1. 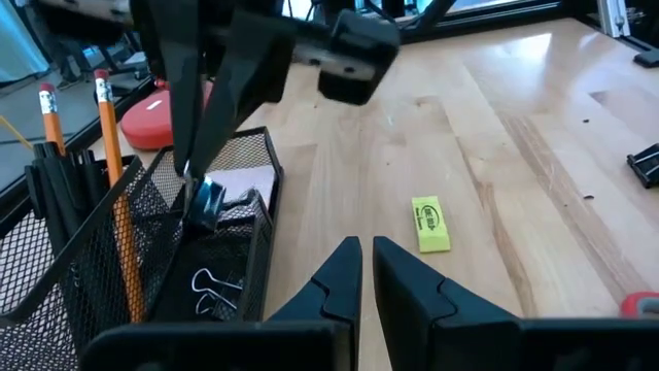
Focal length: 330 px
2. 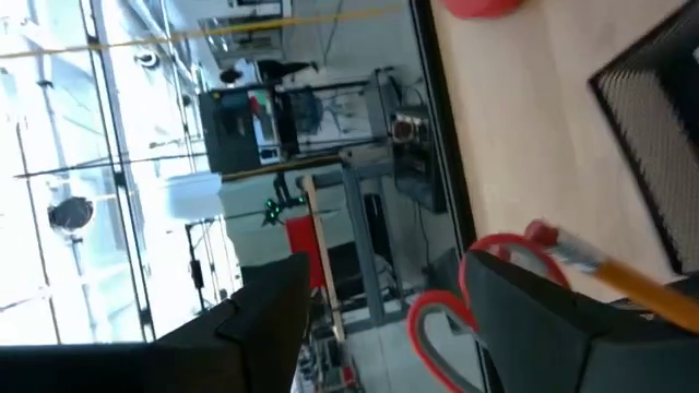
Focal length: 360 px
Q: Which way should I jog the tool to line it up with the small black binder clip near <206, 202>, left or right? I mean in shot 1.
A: Left.
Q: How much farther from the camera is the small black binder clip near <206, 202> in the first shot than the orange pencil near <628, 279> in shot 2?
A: 2.0 inches.
